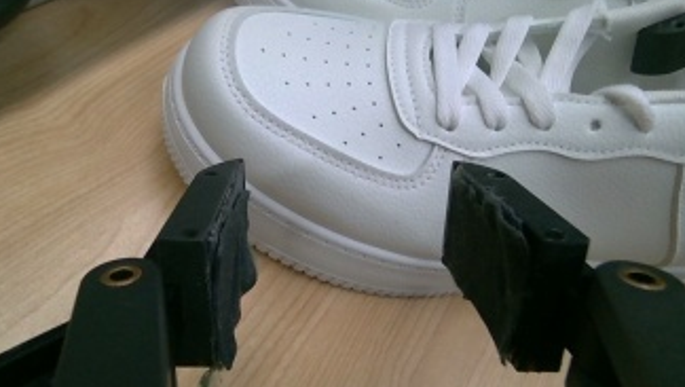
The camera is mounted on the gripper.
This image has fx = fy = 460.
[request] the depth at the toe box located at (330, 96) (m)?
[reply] Approximately 0.155m.
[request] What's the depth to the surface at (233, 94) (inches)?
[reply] About 5.8in.
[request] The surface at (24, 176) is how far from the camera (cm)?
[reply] It's 15.8cm away.
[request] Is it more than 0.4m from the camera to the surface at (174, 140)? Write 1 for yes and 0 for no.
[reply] 0
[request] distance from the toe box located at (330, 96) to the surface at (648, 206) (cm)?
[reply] My estimate is 11.9cm.
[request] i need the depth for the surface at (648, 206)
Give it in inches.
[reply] 6.8in or so.
